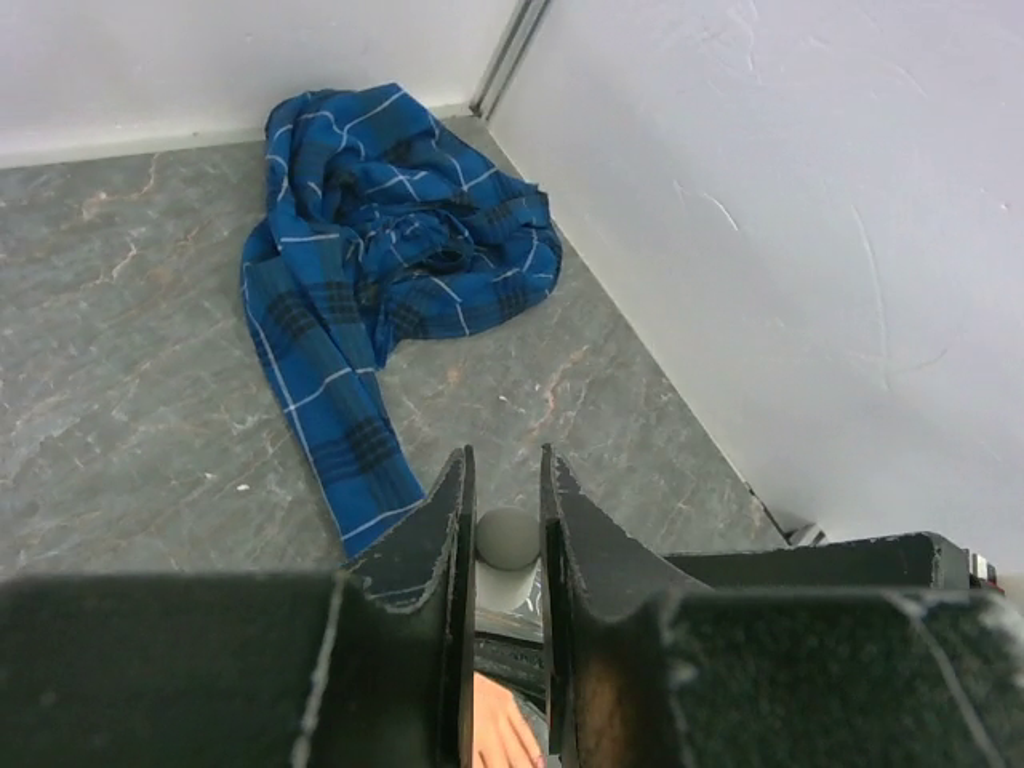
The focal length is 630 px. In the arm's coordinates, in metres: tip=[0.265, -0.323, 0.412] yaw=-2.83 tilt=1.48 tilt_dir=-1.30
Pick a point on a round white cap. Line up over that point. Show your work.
Round white cap: pixel (509, 540)
Spot straight below the gripper: (280, 689)
Error right in the picture ~ 0.001 m
Error up in the picture ~ -0.017 m (measured in the arm's xy plane; from this camera angle, the point appears above the landing spot)
Picture right, in the arm's axes = (cos(yaw), sin(yaw)) = (cos(-2.83), sin(-2.83)) = (-0.952, -0.307)
Picture up, in the arm's axes = (-sin(yaw), cos(yaw)) = (0.307, -0.952)
Move = error right * picture right + error up * picture up = 0.001 * (-0.952, -0.307) + (-0.017) * (0.307, -0.952) = (-0.006, 0.016) m
Target = tip + move = (0.265, -0.323) + (-0.006, 0.016) = (0.259, -0.307) m
Distance to move = sqrt((-0.006)**2 + 0.016**2) = 0.017 m
Lined up before the move (within 0.02 m)? 0.017 < 0.02, so yes
